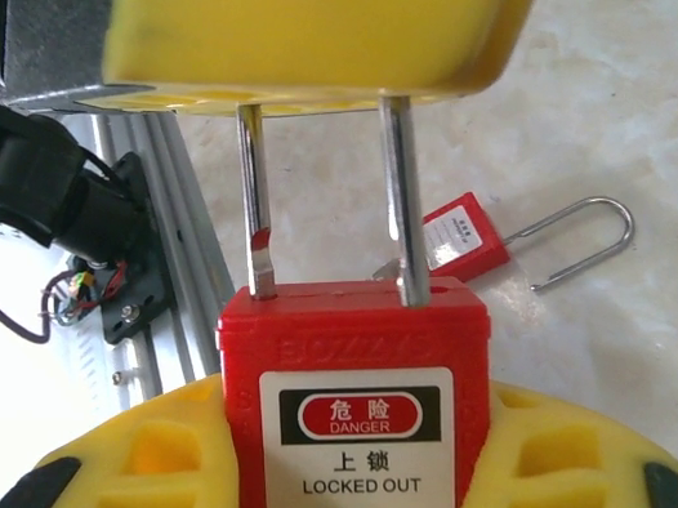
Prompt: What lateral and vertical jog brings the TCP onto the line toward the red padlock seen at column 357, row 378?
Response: Right: 0.005 m and up: 0.020 m

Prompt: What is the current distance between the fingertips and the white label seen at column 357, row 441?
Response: 0.023 m

